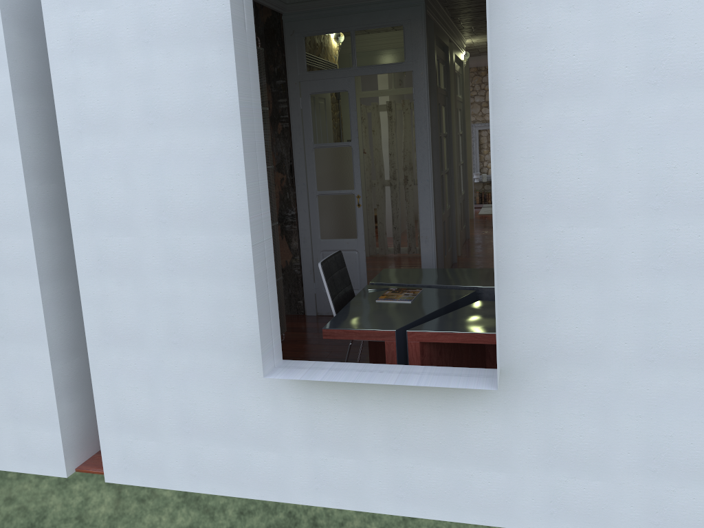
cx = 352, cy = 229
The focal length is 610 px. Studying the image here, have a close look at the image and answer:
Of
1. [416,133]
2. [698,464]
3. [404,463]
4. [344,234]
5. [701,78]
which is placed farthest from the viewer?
[344,234]

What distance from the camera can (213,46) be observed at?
101 inches

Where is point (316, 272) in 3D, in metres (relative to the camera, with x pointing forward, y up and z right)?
(5.73, -0.40, -0.33)

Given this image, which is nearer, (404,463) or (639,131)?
(639,131)

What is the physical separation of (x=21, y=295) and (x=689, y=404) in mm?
3054

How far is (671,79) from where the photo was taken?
2.12 meters

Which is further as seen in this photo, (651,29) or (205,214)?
(205,214)

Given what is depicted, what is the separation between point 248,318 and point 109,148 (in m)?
1.01

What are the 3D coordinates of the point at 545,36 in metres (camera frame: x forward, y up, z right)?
(2.21, 0.70, 0.70)

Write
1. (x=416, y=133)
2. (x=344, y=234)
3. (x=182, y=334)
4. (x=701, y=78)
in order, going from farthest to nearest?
(x=344, y=234) → (x=416, y=133) → (x=182, y=334) → (x=701, y=78)

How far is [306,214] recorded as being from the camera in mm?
5655

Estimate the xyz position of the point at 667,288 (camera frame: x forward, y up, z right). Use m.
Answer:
(2.24, -0.21, 1.16)

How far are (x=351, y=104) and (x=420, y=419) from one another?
134 inches

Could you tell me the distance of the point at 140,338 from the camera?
9.56 ft

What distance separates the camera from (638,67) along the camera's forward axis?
2.14 m

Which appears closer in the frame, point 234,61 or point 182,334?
point 234,61

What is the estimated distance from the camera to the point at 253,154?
2.47 metres

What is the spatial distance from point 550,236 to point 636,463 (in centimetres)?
95

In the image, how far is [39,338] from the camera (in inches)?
121

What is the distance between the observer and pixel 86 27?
273 centimetres

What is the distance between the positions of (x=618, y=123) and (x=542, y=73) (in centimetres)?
33

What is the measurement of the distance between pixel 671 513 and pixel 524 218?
128 centimetres

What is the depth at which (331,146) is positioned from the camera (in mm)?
5505
